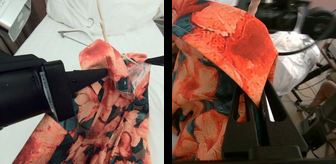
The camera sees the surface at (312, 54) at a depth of 1.37 meters.
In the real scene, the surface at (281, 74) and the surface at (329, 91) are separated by 0.80 meters, point to point.
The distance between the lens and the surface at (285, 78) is 1.16 meters.
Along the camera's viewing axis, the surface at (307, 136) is 0.50 meters out.
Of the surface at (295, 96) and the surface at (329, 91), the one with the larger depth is the surface at (295, 96).
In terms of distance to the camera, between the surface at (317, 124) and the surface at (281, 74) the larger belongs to the surface at (281, 74).
